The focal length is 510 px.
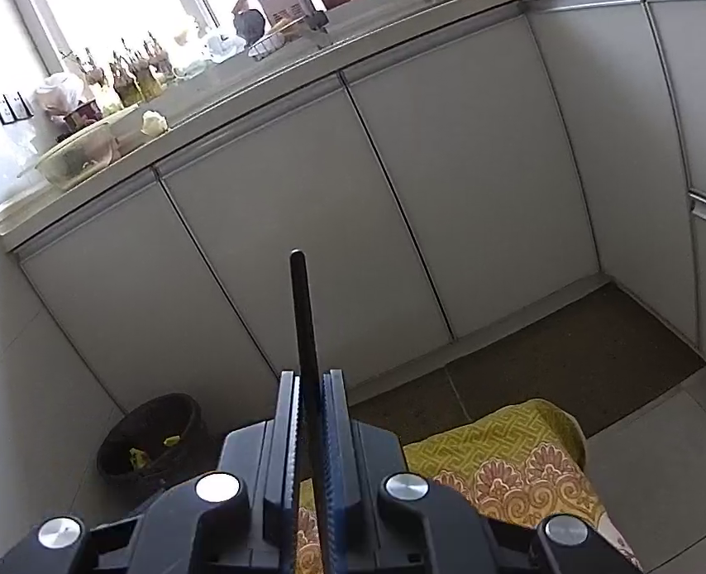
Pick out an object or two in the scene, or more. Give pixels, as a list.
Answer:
- dark chopstick (301, 313)

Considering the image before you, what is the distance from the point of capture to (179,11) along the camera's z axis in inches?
54.29

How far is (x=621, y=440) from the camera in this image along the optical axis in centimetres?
83.9

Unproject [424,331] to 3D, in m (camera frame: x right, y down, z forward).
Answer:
(0.164, 0.101, 1.158)

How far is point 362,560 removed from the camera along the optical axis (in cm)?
6.6

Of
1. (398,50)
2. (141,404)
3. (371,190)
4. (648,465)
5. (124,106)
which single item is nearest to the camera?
(648,465)

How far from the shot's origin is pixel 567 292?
1179 millimetres

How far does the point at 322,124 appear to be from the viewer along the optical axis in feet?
3.069

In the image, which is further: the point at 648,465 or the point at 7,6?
the point at 7,6

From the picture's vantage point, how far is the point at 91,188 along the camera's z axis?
0.910 meters

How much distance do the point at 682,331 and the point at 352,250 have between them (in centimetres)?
70.0

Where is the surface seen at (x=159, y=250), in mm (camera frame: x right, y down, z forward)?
(-396, -74, 996)

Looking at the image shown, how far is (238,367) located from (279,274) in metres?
0.251

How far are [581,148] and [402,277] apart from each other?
0.479m

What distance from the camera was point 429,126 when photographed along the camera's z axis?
962 millimetres

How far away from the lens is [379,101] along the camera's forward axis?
36.60 inches

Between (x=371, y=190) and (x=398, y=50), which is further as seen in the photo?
(x=371, y=190)

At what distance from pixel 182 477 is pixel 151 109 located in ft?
3.274
